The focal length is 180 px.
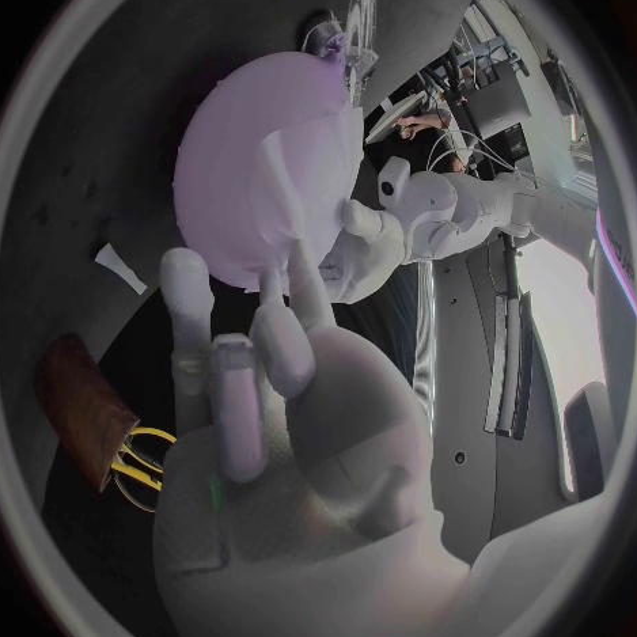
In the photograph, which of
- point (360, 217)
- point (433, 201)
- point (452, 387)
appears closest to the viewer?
point (360, 217)

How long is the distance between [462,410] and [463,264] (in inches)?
63.57

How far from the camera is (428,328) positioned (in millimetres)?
1794

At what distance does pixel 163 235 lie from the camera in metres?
0.170

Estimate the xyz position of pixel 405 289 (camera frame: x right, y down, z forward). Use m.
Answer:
(0.955, -0.249, 1.873)

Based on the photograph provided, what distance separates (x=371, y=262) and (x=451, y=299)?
7.012ft

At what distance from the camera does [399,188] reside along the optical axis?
0.206 m

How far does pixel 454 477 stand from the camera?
2.746ft

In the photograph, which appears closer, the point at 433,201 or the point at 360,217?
the point at 360,217

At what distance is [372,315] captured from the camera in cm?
130.0

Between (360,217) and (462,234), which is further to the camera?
(462,234)

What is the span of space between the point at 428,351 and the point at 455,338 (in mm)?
290

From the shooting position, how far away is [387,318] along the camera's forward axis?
4.744ft

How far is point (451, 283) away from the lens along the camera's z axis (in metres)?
1.912

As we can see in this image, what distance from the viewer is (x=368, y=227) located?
0.155 m

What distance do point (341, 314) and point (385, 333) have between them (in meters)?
0.488

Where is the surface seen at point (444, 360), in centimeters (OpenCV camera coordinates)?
(117.0, 31.2, 144.9)

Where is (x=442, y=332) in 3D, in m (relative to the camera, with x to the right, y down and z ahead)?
(1.284, 0.114, 1.654)

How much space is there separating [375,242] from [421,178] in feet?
0.415

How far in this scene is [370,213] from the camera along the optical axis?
152 mm

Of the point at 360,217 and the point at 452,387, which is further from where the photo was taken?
the point at 452,387

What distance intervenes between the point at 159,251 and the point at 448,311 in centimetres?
226.1

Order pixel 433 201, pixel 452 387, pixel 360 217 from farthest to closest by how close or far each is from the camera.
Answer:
pixel 452 387 > pixel 433 201 > pixel 360 217
